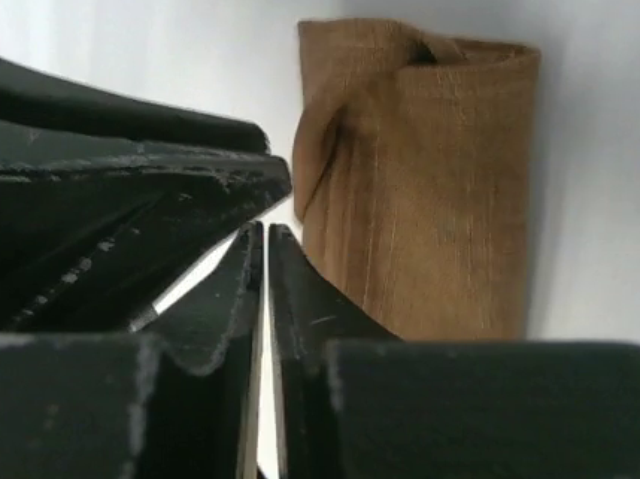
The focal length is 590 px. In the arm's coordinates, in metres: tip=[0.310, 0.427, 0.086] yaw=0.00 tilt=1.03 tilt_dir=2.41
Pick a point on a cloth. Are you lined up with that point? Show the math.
Cloth: pixel (415, 138)
Spot straight below the gripper: (401, 178)
Error right in the picture ≈ 0.006 m
Error up in the picture ≈ 0.015 m
Picture right, in the arm's axes = (cos(yaw), sin(yaw)) = (cos(0.00), sin(0.00)) = (1.000, 0.000)
Picture up, in the arm's axes = (-sin(yaw), cos(yaw)) = (0.000, 1.000)
Move = error right × picture right + error up × picture up = 0.006 × (1.000, 0.000) + 0.015 × (0.000, 1.000) = (0.006, 0.015) m
Goal = tip + move = (0.310, 0.427) + (0.006, 0.015) = (0.316, 0.442) m
Distance to move = √(0.006² + 0.015²) = 0.016 m
Lined up (within 0.02 m)? 0.016 < 0.02, so yes
